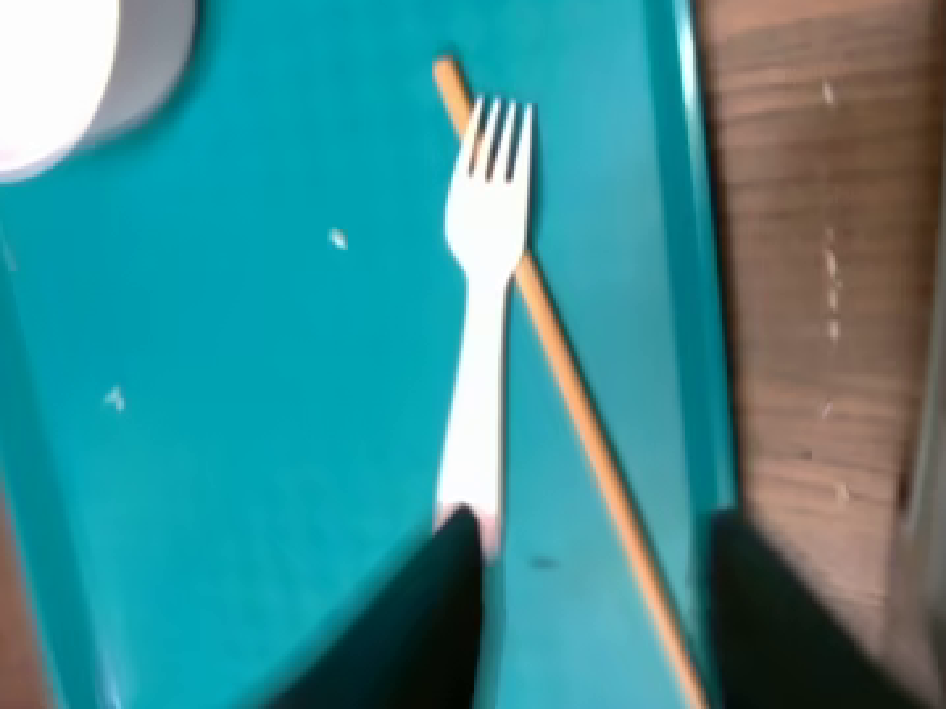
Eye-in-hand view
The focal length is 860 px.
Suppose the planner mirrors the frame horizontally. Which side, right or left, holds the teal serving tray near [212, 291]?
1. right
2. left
1.
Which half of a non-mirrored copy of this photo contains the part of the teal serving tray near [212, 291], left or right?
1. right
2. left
2.
